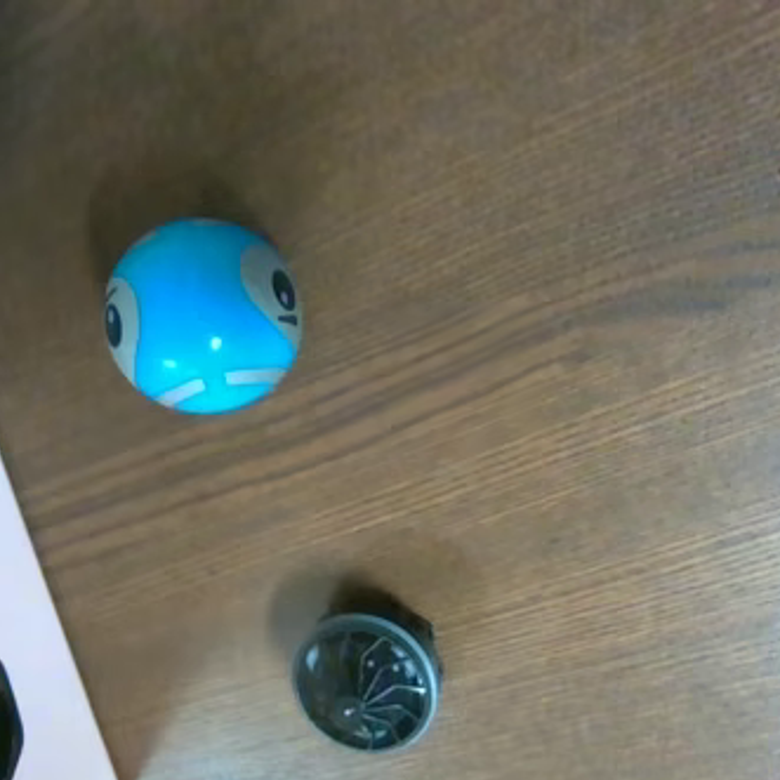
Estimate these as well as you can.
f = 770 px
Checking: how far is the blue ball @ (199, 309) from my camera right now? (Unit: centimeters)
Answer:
Somewhere near 21.6 cm.
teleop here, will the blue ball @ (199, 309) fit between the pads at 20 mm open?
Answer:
No
